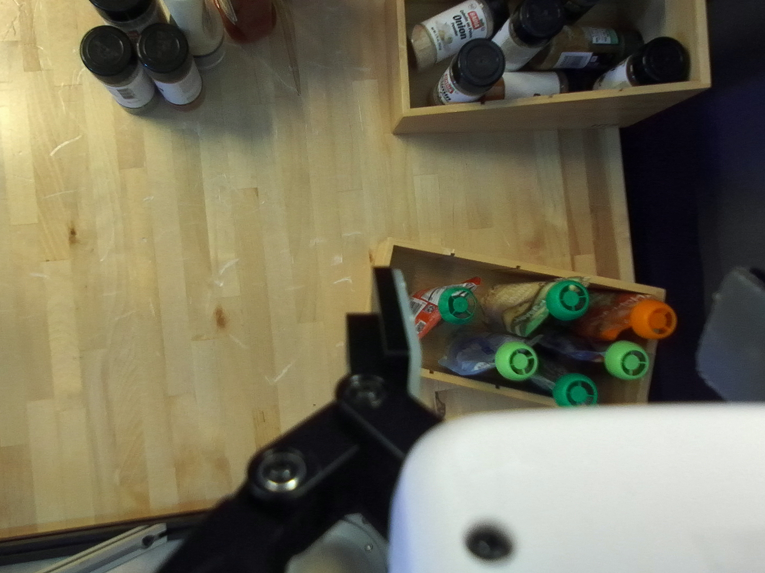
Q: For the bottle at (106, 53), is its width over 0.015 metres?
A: Yes
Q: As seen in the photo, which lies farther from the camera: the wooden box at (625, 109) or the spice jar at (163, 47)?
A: The wooden box
